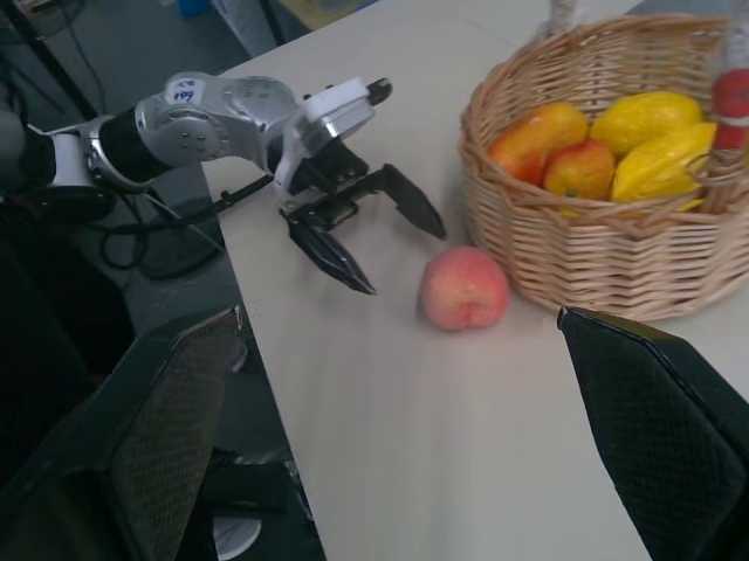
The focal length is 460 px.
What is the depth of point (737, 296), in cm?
29.6
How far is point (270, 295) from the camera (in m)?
0.395
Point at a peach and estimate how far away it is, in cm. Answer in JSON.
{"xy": [466, 288], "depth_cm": 30.0}
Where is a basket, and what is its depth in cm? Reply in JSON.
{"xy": [609, 257], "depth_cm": 26.2}
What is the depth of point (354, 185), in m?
0.353
